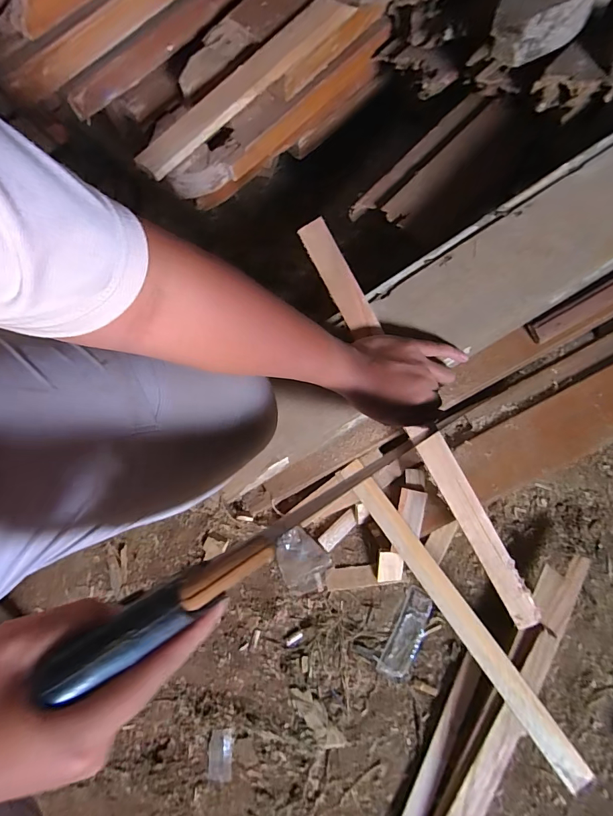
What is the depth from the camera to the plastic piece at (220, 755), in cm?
58.3
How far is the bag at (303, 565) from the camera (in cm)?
62.6
